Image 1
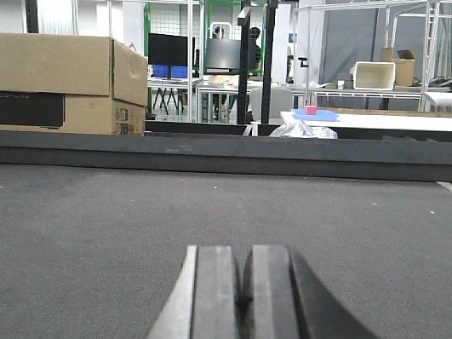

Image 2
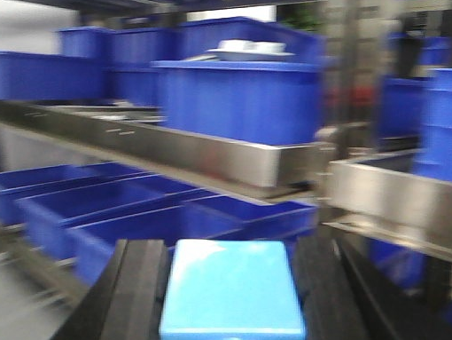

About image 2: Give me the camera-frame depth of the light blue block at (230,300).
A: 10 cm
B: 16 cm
A
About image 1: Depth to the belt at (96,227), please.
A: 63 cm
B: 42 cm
A
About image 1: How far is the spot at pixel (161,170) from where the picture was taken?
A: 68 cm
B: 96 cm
B
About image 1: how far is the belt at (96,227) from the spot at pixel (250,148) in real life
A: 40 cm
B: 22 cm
A
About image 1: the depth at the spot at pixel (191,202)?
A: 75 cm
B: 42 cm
A
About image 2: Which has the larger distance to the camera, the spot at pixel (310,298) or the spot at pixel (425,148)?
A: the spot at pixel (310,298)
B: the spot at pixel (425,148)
B
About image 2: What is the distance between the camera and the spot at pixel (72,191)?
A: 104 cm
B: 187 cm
B
